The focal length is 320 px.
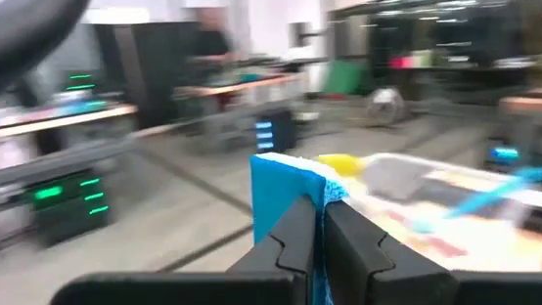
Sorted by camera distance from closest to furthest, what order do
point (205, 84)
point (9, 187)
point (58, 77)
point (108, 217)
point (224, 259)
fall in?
point (224, 259), point (9, 187), point (108, 217), point (58, 77), point (205, 84)

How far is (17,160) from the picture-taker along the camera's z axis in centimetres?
252.6

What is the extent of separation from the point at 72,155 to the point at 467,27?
4289 millimetres

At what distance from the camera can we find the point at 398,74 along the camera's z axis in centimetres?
437.3

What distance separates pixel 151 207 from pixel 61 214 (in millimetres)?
657

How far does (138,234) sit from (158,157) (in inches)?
76.23

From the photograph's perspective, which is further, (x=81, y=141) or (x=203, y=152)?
(x=203, y=152)

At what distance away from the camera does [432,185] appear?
54.0 centimetres

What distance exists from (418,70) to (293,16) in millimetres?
2179

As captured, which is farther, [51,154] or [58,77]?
[58,77]

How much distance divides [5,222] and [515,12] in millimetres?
5210

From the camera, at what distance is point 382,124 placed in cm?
408.7

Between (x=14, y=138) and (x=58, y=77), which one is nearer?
(x=14, y=138)

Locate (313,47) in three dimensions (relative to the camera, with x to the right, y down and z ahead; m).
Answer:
(0.684, -1.677, 5.027)

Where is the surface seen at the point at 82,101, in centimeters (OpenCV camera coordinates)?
(-161.3, -44.1, 280.5)

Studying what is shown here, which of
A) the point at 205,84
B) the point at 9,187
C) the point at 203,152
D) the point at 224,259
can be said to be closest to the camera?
the point at 224,259

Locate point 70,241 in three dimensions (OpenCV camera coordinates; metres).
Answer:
(-1.493, 0.670, 2.434)

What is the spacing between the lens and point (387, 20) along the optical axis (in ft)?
14.983

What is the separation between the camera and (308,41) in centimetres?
498.7

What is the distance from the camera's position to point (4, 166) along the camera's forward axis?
96.32 inches

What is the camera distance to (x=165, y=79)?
144.19 inches

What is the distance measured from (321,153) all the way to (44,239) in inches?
103.29

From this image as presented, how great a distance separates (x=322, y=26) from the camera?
17.754ft
